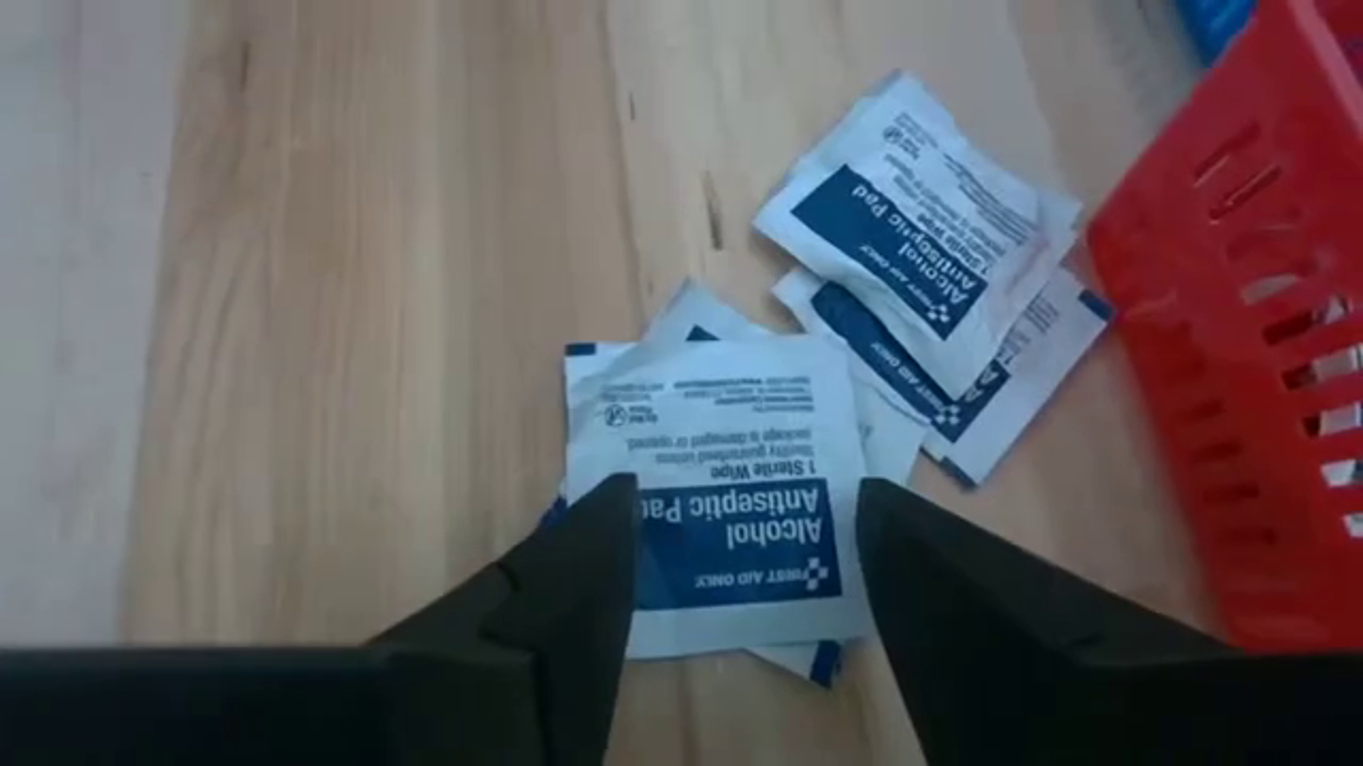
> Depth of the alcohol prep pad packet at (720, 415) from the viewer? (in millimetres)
111 millimetres.
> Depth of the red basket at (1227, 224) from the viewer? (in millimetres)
107 millimetres.
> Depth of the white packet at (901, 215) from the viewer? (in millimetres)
128 millimetres.
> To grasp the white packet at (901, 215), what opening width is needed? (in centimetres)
4.9 centimetres.
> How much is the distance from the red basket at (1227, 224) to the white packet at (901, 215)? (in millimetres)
50 millimetres.
